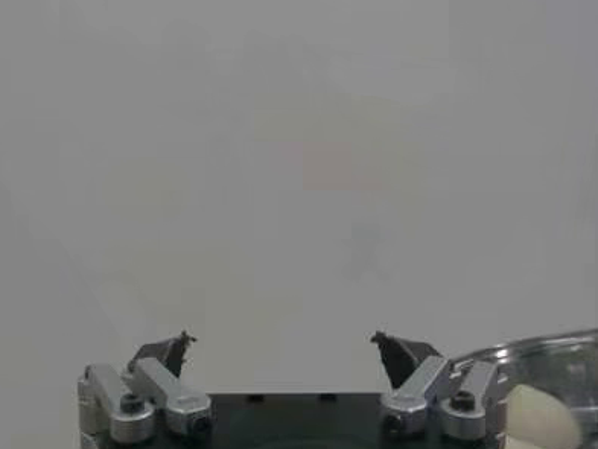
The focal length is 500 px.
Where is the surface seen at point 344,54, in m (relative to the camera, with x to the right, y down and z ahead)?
(0.058, -0.223, 0.664)

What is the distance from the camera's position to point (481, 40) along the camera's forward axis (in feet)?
2.218

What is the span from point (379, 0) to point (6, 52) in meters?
0.494

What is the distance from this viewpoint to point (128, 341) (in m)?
0.666

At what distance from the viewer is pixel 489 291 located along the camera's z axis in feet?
2.235

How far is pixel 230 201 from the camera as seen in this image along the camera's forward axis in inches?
26.16

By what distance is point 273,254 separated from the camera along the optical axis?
671mm

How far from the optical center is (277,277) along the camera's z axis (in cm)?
67.2

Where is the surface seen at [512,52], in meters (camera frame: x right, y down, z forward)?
(0.277, -0.225, 0.680)

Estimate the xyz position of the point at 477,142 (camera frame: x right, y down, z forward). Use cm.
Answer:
(23.2, -10.8, 68.0)

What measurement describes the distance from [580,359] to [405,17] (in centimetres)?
45.2

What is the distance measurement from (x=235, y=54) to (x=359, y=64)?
164 millimetres

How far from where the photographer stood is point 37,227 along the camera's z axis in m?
0.649

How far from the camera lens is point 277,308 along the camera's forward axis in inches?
26.52

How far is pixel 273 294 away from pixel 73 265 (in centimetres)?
27.4

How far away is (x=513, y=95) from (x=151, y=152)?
483 mm

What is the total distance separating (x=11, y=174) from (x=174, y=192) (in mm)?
221

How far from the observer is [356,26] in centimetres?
66.3
